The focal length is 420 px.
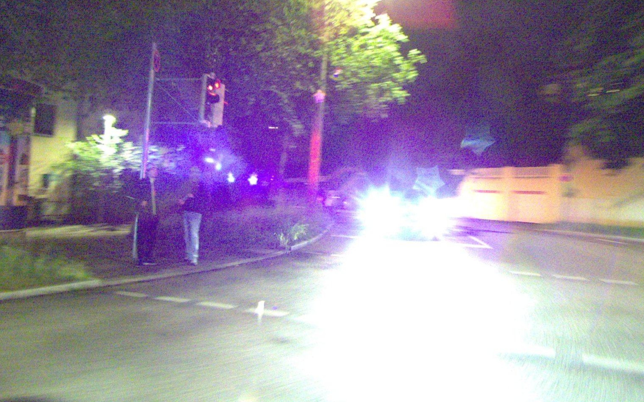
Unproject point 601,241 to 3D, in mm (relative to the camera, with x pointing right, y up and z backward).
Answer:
(8588, -1182, -13288)

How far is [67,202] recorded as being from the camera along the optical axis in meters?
15.5

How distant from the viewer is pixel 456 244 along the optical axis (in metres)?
11.1

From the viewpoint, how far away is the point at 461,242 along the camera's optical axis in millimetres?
11598

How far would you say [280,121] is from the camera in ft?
57.5

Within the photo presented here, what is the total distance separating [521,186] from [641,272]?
22522 millimetres

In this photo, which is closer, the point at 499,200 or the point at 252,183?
the point at 252,183

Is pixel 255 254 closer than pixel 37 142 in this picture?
Yes

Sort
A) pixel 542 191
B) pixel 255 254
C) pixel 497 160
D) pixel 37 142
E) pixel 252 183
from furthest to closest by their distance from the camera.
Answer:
pixel 497 160 > pixel 542 191 > pixel 252 183 > pixel 37 142 > pixel 255 254

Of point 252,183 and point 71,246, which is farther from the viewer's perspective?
point 252,183

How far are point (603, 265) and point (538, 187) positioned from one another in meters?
21.3

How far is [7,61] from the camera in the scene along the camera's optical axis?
28.2 feet

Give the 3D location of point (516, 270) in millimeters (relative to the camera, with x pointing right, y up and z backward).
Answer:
(3636, -1244, -8025)

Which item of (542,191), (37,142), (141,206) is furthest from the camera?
(542,191)

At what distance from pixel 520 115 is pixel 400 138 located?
955cm

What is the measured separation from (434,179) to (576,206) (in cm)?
1069

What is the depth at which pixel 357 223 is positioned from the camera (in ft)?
51.2

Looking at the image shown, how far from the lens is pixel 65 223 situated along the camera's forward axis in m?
14.9

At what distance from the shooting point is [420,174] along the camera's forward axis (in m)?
36.0

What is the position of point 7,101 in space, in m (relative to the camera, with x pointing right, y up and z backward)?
(-8.14, 2.48, -10.29)

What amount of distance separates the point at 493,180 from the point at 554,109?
6.35 meters

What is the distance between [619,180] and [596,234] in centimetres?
1329

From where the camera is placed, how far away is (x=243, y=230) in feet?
34.4
